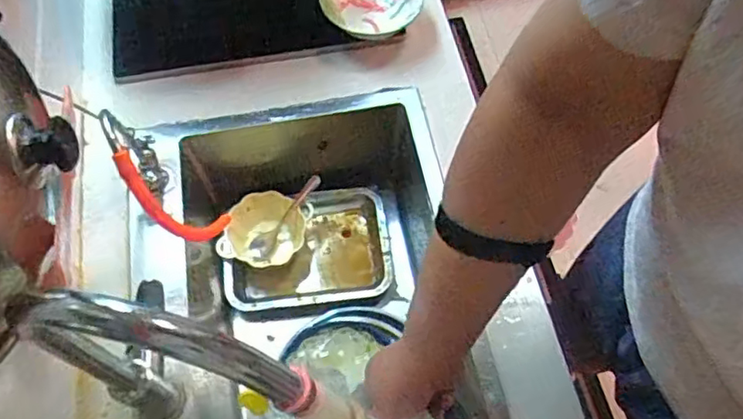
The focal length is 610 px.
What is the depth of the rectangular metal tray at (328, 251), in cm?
96.3
